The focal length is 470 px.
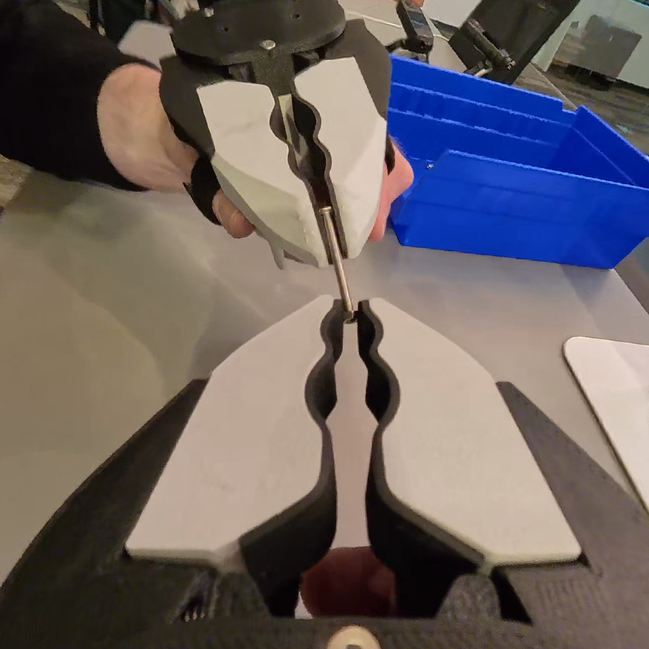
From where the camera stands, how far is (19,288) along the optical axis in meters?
0.30

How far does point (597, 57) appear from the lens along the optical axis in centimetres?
470.7

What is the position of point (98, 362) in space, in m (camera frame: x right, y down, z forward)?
(-0.127, 0.022, 0.274)

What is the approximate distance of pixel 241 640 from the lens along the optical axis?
0.170ft

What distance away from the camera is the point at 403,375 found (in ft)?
0.32

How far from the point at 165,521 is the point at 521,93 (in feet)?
2.03

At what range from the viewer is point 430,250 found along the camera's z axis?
0.44 m

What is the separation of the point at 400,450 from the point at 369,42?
17.7 cm

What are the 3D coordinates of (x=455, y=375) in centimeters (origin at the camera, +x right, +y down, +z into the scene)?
(2.8, 1.1, 9.5)

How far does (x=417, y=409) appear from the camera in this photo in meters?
0.09

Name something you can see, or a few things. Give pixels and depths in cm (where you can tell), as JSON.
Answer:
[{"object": "blue bin", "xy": [519, 184], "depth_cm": 38.8}, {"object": "small nut", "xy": [348, 318]}]

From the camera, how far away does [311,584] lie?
21.2 centimetres

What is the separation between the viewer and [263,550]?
67 mm
